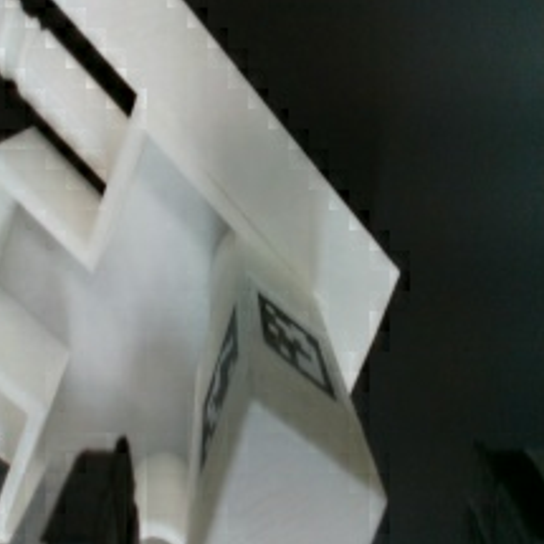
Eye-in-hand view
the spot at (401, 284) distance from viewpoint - 0.18 m
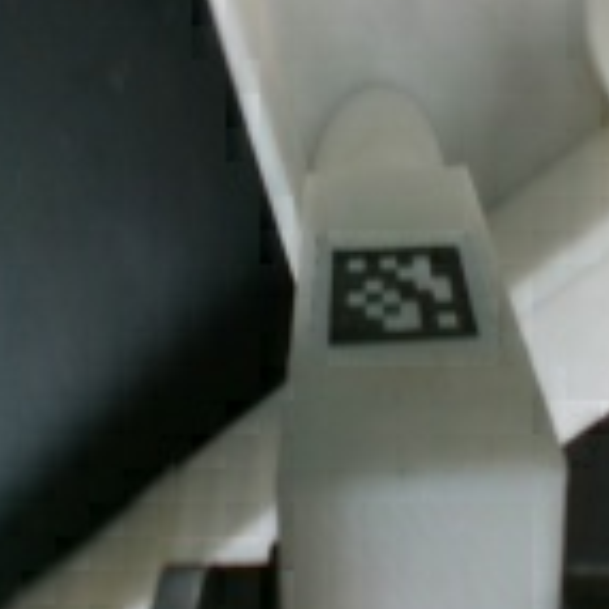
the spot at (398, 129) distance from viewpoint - 0.14 m
